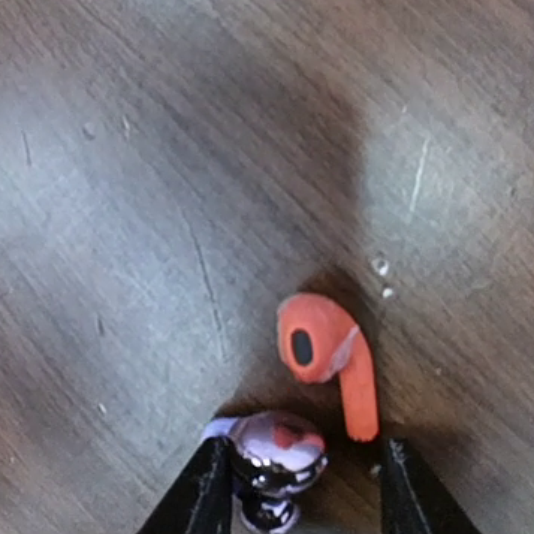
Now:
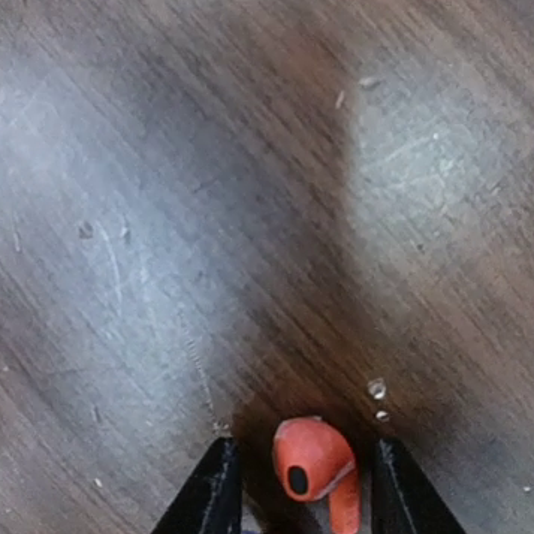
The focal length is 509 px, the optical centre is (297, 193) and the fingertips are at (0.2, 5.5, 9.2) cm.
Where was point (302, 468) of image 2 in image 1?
[306, 332]
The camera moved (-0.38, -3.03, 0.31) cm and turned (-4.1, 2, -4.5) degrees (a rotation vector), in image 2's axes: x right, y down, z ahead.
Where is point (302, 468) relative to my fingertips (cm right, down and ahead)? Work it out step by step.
Same point in image 1: (306, 332)
Lens distortion: too large to triangulate
Depth ≈ 8.1 cm
Right of the camera ≈ 0.1 cm
Down from the camera ≈ 4.9 cm
From the fingertips = (right, down, depth) - fingertips = (0.1, 4.9, 8.1) - (0.2, 5.5, 9.2) = (-0.1, -0.6, -1.1) cm
Between the fingers? yes
